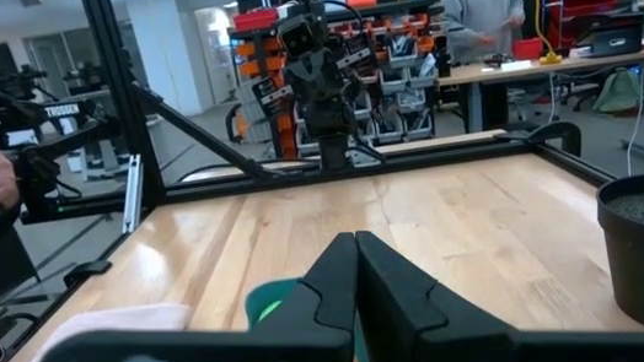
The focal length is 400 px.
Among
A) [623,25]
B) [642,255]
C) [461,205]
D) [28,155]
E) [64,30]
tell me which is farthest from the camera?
[64,30]

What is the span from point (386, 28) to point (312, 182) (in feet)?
4.984

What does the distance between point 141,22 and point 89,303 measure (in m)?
4.831

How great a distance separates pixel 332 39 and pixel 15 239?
235.7 cm

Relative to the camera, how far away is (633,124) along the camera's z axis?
10.235 feet

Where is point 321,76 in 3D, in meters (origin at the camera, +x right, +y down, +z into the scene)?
(-0.001, -0.136, 0.517)

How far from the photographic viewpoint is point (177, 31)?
179.32 inches

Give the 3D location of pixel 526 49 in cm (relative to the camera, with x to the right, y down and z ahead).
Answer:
(121.2, -78.0, 237.3)

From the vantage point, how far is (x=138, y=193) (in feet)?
2.308

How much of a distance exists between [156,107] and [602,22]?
2418 mm

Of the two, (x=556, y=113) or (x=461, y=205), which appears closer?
(x=461, y=205)

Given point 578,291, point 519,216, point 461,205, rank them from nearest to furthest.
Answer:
point 578,291 < point 519,216 < point 461,205

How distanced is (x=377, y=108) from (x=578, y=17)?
2555 mm

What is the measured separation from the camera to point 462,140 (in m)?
0.824

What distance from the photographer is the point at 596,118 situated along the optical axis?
11.164 ft

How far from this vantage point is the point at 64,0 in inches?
165.04

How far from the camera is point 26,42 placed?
4268 millimetres

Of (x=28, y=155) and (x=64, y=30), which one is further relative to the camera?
(x=64, y=30)

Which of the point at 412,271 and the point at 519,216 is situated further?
the point at 519,216

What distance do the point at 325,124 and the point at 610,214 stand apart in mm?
477

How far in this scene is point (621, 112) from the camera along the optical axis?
3.406 m

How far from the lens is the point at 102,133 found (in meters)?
0.775

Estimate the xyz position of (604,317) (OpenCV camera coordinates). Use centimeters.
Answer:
(23.8, 11.5, 33.9)
